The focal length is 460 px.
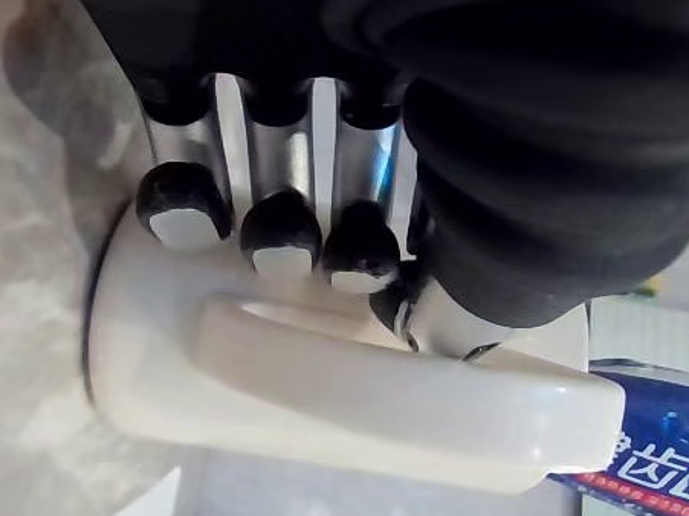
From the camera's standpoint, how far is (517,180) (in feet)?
0.19

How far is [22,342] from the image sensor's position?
0.09m

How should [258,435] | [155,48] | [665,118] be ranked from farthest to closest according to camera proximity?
[258,435], [155,48], [665,118]

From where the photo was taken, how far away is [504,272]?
0.07 meters

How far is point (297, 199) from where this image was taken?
10.4cm

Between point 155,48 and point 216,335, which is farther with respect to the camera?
point 216,335

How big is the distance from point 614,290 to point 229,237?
82 millimetres

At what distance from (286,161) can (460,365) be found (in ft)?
0.20

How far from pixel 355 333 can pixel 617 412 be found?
7.2 centimetres

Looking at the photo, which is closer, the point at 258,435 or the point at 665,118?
the point at 665,118

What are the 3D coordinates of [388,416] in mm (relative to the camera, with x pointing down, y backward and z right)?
(39, -109, 11)

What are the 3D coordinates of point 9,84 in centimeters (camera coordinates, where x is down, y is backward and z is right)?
(-2.9, -7.7, -5.6)

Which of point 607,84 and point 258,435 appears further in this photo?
point 258,435

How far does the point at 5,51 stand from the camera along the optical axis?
0.07m

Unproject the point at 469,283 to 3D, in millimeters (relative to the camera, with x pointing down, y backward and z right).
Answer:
(4, -76, 21)

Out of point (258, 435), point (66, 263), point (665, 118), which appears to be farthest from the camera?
point (258, 435)

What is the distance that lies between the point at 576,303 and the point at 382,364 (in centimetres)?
4.7

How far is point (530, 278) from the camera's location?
0.222 ft

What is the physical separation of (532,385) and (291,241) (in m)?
0.07

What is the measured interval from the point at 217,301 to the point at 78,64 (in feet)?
0.19

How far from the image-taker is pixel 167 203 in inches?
3.76

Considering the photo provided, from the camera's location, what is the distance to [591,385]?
0.12 m

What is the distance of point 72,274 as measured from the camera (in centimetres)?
10.2
